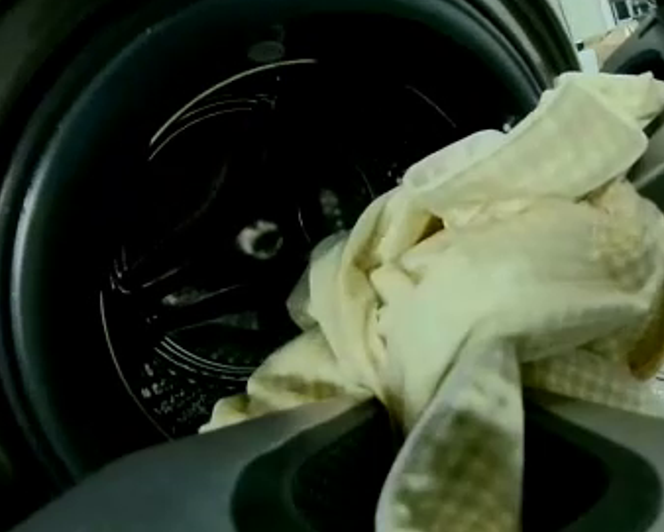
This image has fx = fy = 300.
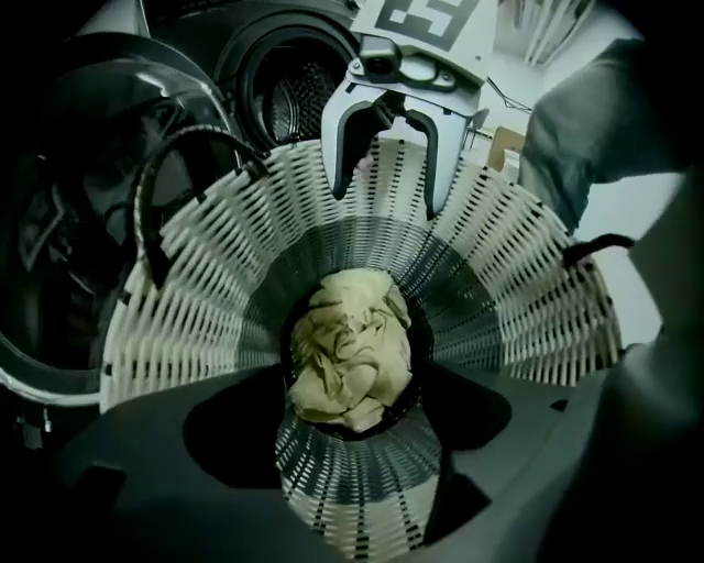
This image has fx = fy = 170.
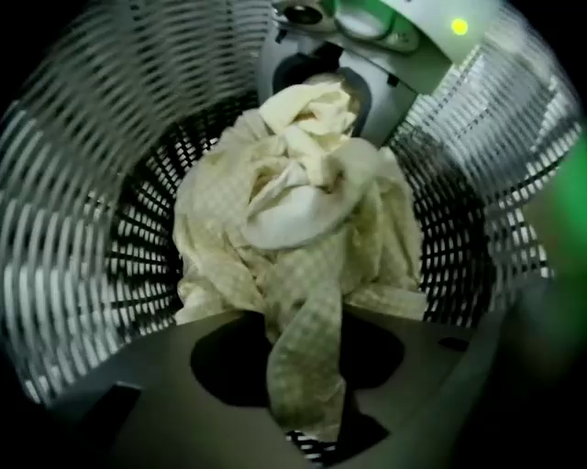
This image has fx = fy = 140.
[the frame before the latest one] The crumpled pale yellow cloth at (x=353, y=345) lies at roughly 31 cm from the camera.
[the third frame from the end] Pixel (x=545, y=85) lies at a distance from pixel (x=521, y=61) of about 4 cm.
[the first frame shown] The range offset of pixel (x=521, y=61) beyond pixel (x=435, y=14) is 3 cm.
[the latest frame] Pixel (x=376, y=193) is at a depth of 9 cm.
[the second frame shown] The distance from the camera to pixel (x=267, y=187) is 15 cm.
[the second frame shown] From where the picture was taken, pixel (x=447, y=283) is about 28 cm away.
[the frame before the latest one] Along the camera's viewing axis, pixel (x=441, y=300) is 30 cm out.
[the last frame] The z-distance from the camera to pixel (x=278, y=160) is 10 cm.
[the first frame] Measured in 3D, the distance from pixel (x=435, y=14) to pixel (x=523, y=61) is 9 cm.
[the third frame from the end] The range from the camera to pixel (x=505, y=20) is 13 cm.
